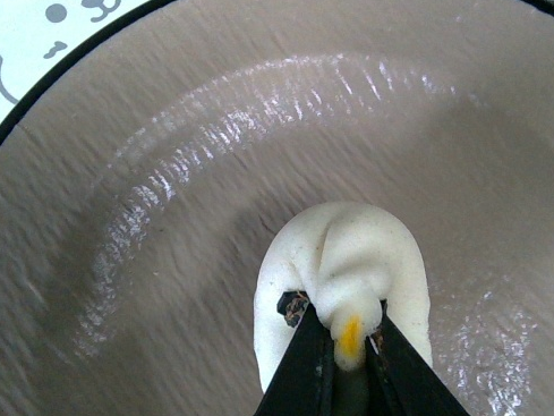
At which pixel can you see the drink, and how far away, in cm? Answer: I don't see any drink in this image.
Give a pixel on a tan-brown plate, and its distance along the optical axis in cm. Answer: (x=163, y=168), 14.4 centimeters
